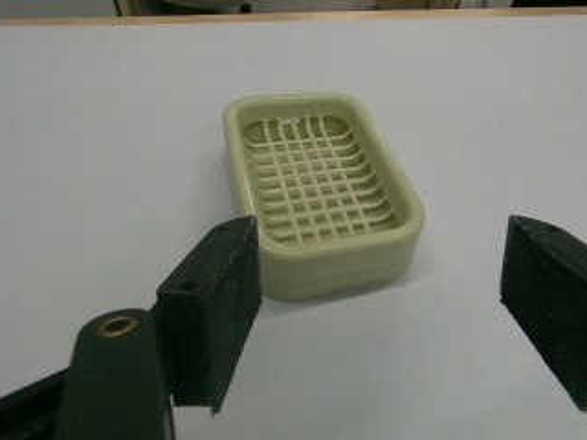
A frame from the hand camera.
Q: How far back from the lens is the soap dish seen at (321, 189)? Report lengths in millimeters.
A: 217 mm from the camera.
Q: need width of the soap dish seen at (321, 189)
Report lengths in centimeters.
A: I'd estimate 8.5 cm.
